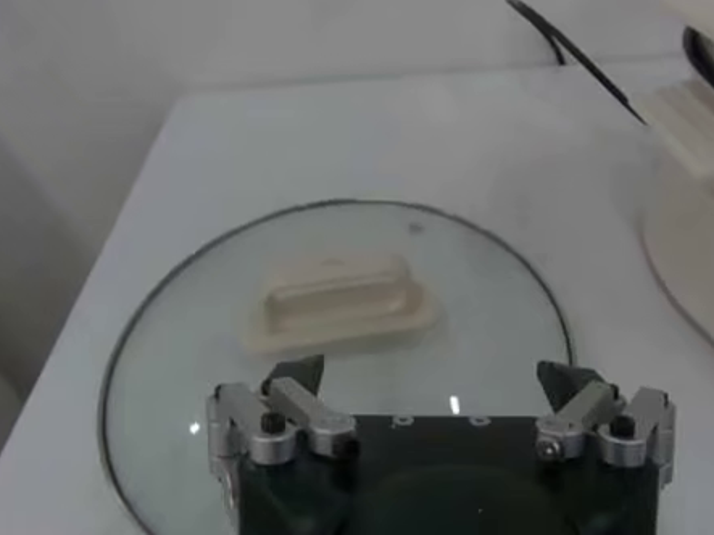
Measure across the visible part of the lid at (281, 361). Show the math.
True size ≈ 28.0 cm
Endpoints: (99, 431), (528, 268)
Apparent size = √((528 − 99)² + (431 − 268)²) = 459 px
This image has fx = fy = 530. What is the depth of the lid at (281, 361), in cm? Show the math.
Distance from the camera = focal length × true size / apparent size = 530 × 28.0 / 459 = 32.3 cm
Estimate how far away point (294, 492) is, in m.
0.136
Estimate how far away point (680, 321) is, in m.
0.338
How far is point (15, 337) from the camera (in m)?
0.808
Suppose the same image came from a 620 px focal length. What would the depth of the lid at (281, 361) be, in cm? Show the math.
Distance from the camera = focal length × true size / apparent size = 620 × 28.0 / 459 = 37.8 cm
